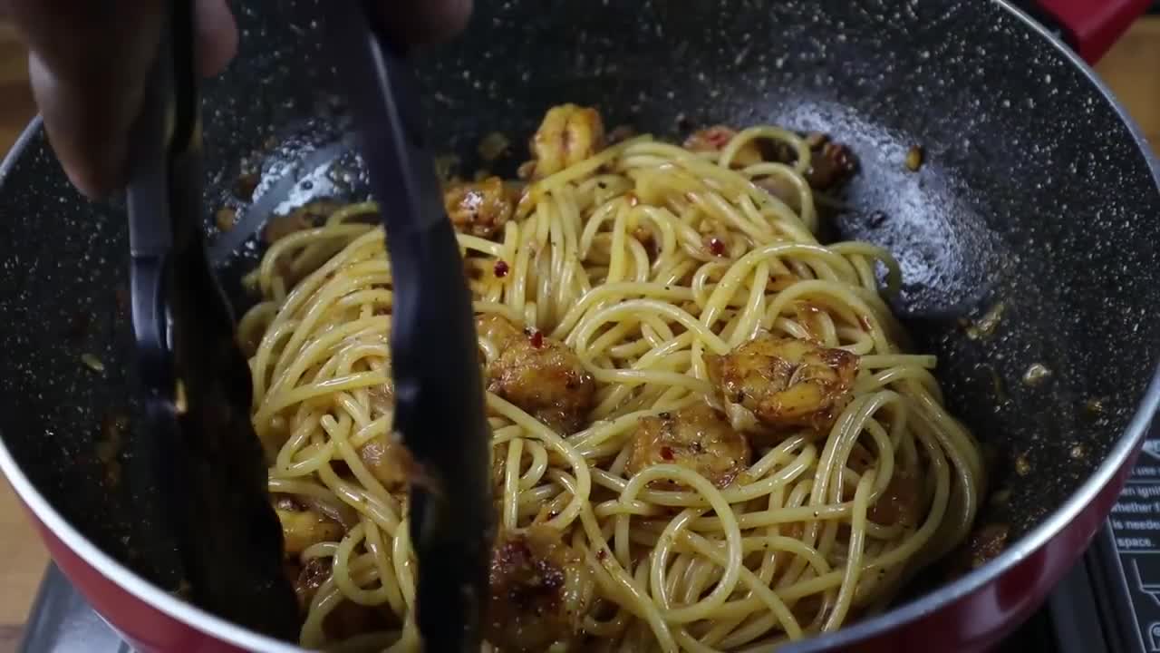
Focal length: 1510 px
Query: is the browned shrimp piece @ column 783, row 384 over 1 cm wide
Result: yep
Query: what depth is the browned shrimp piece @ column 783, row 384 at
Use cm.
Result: Maybe 35.5 cm.
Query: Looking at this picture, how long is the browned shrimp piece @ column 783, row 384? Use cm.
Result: Roughly 3.3 cm.
